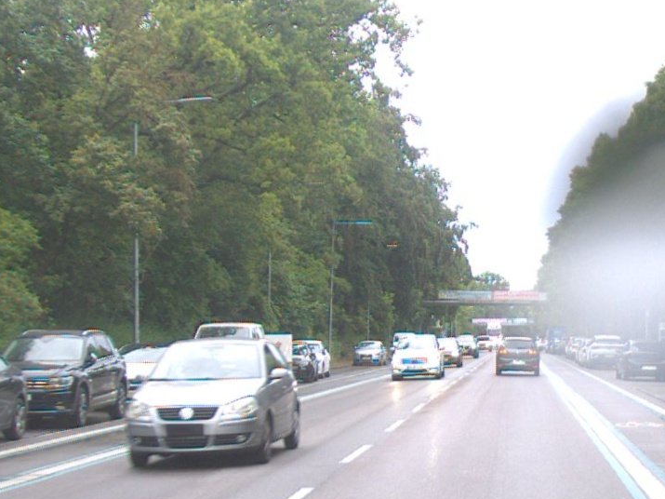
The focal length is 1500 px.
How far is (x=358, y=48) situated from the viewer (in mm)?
53561

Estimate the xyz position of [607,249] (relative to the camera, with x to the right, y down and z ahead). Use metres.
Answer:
(14.45, -0.03, 78.29)

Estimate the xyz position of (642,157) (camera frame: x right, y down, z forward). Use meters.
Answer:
(11.54, -3.29, 55.38)

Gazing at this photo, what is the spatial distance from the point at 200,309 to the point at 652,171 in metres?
17.3

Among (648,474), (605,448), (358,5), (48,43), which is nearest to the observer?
(648,474)

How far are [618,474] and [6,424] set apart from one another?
11159 millimetres

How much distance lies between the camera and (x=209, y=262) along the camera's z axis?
178ft

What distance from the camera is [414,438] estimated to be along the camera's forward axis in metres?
21.5

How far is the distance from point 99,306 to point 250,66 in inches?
472

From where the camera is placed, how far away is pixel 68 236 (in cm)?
4125

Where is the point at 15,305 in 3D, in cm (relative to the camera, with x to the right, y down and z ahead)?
(-739, 129, 3662)

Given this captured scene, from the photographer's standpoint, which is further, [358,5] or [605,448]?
[358,5]

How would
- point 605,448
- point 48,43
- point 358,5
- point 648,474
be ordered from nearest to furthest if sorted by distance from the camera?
point 648,474 → point 605,448 → point 48,43 → point 358,5

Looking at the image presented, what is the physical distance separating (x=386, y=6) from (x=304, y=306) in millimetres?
24902

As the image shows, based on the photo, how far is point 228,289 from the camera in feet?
181

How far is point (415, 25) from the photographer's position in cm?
5371

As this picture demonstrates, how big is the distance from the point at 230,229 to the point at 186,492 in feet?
152

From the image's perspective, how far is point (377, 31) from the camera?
54291 millimetres

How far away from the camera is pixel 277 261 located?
71.0 metres

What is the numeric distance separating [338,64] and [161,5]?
253 inches

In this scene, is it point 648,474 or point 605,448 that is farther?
point 605,448

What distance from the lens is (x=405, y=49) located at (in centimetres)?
5365

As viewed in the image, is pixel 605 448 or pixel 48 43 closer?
pixel 605 448
